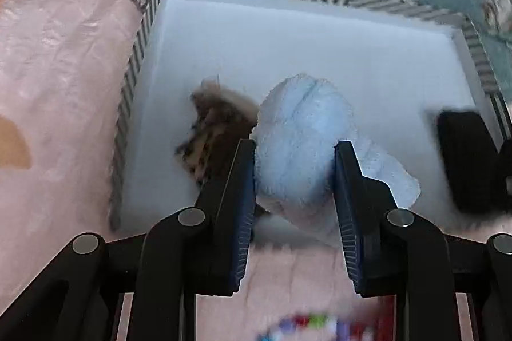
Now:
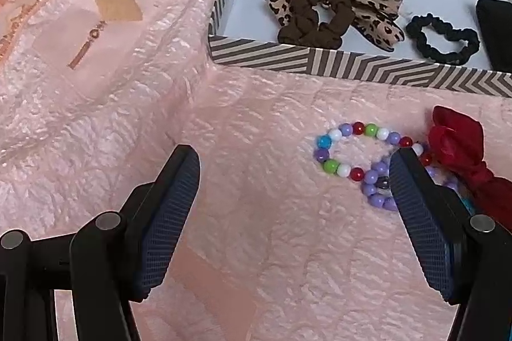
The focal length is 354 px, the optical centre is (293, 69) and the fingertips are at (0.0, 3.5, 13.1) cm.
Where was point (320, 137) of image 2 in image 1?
[260, 338]
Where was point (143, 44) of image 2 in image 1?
[38, 207]
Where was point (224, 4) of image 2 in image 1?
[127, 145]
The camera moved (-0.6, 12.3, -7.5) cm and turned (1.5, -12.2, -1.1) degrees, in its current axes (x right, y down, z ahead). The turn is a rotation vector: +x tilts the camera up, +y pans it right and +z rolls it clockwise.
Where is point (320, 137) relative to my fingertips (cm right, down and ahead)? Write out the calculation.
In image 1: (260, 338)
Lens distortion: too large to triangulate
Estimated depth ≈ 24.4 cm
Right of the camera = (x - centre x) * depth / focal length = (320 - 293) * 24.4 / 354 = 1.9 cm
Down from the camera = (y - centre y) * depth / focal length = (137 - 69) * 24.4 / 354 = 4.7 cm
From the fingertips = (right, down, depth) - fingertips = (1.9, 4.7, 24.4) - (0.0, 3.5, 13.1) = (1.9, 1.2, 11.3) cm
Would closing now pinch that exact spot? no
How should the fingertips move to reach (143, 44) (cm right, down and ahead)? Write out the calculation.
In image 1: (38, 207)
Lens distortion: too large to triangulate
Estimated depth ≈ 29.4 cm
Right of the camera ≈ -13.3 cm
Down from the camera ≈ -2.2 cm
From the fingertips = (right, down, depth) - fingertips = (-13.3, -2.2, 29.4) - (0.0, 3.5, 13.1) = (-13.3, -5.7, 16.3) cm
Would closing now pinch that exact spot? no
